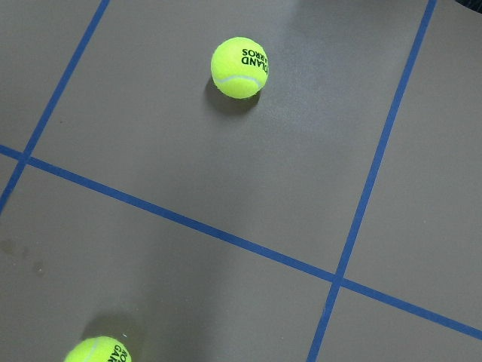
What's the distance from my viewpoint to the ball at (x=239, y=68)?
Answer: 38.0 cm
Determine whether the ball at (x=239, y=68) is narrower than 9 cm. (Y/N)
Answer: Y
